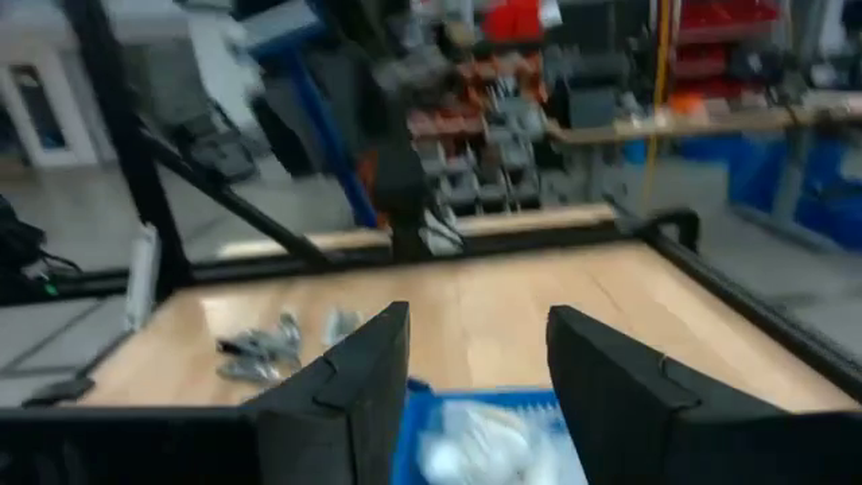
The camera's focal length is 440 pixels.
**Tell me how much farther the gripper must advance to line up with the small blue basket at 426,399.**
16 centimeters

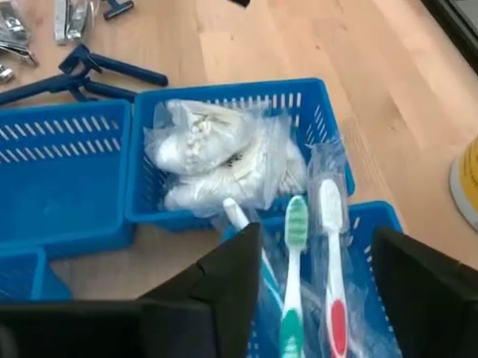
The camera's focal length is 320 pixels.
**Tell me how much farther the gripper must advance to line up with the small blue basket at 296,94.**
18 centimeters

